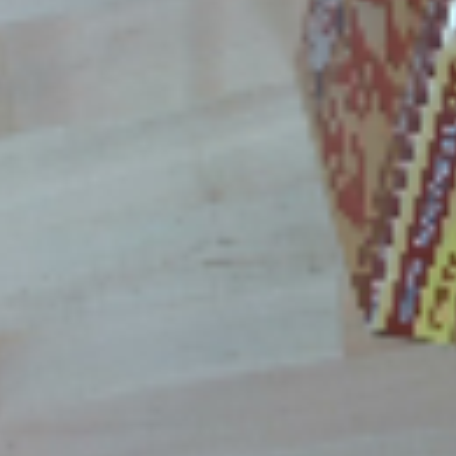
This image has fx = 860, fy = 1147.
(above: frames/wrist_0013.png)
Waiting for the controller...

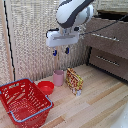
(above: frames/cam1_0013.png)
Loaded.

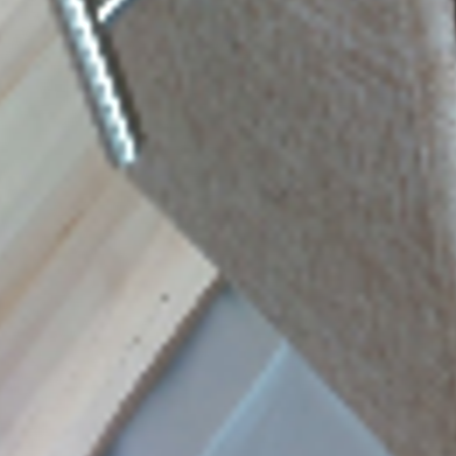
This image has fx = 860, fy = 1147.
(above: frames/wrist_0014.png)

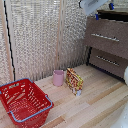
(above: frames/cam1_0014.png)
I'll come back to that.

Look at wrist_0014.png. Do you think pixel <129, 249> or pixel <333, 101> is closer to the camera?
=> pixel <333, 101>
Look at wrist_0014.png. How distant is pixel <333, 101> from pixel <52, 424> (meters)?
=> 0.508 meters
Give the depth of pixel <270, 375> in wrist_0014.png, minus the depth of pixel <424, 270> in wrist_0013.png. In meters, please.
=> 0.430 meters
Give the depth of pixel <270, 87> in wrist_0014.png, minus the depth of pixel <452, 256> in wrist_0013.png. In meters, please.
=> -0.046 meters
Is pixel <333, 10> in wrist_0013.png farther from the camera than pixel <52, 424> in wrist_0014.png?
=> no
